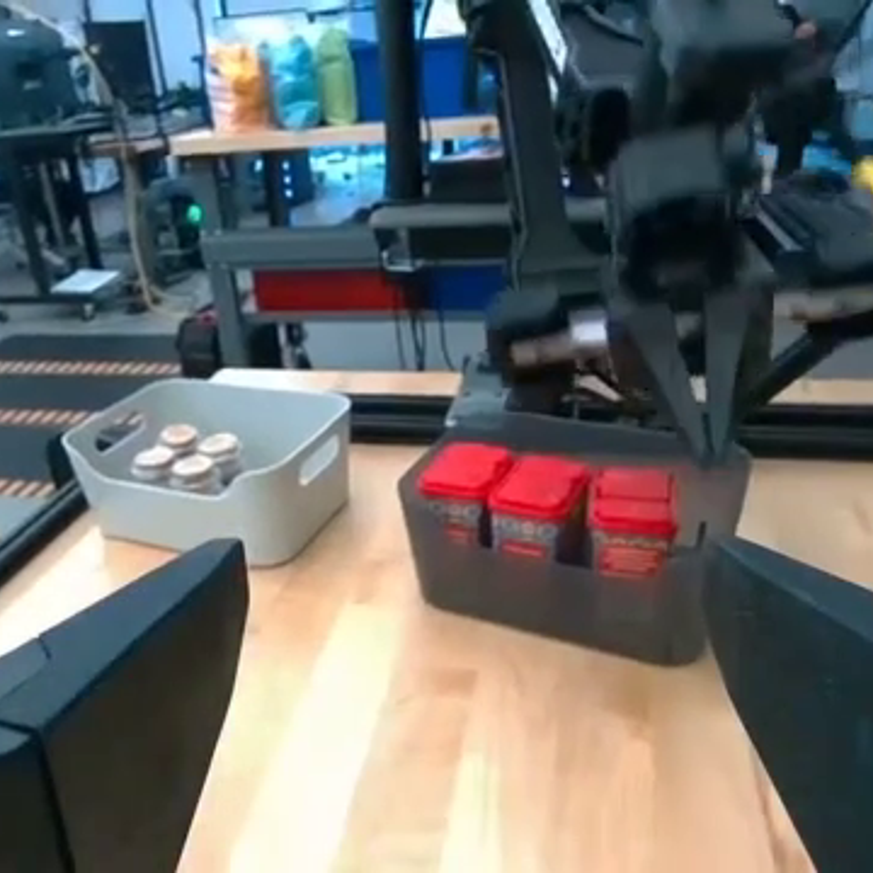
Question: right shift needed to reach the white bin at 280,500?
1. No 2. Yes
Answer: 1

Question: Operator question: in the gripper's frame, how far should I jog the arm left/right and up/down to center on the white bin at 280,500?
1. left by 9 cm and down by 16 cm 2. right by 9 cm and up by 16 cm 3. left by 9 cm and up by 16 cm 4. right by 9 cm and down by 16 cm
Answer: 1

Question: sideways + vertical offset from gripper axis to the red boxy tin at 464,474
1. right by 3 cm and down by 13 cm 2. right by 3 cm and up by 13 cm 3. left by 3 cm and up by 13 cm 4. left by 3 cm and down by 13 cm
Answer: 1

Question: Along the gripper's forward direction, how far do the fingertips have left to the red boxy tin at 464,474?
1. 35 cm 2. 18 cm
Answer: 1

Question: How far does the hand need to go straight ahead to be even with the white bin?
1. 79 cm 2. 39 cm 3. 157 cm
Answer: 2

